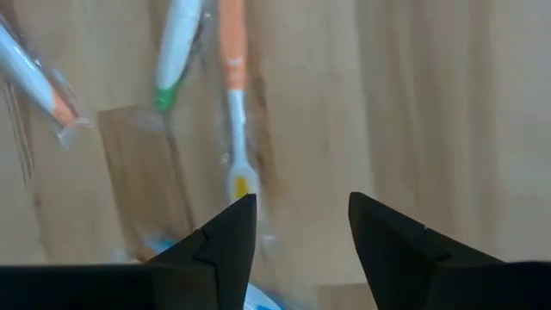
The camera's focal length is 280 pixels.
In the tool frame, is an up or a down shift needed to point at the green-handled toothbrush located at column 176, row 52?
up

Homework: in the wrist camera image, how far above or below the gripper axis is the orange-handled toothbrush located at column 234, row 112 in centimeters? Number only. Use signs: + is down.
-2.8

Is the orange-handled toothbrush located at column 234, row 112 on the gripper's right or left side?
left

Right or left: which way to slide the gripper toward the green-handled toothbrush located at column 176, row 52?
left

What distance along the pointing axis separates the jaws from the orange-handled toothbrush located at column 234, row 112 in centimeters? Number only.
3.5

